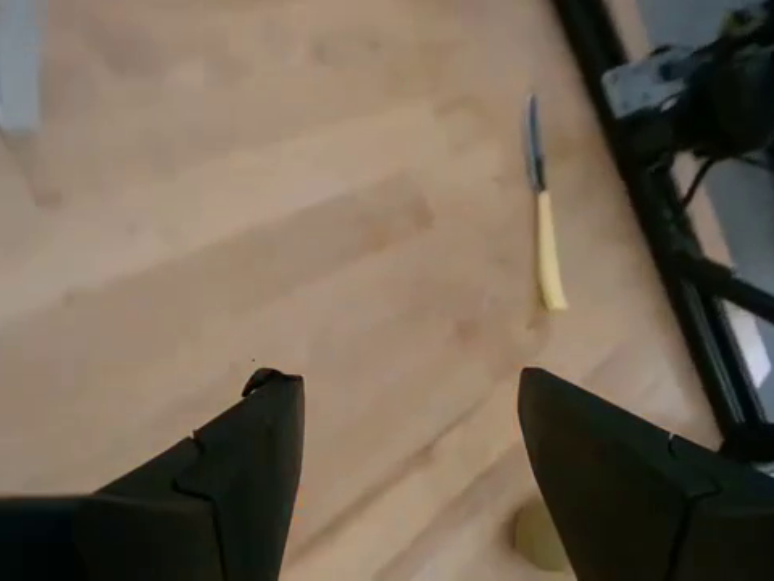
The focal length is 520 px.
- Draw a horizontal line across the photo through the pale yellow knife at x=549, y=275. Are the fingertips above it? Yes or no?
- No
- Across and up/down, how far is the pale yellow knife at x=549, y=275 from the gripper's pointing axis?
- Right by 0.154 meters; down by 0.085 meters
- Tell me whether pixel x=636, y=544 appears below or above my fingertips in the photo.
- Below
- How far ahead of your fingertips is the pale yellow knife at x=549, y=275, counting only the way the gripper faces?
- About 0.344 meters
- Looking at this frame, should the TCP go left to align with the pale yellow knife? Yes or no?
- No
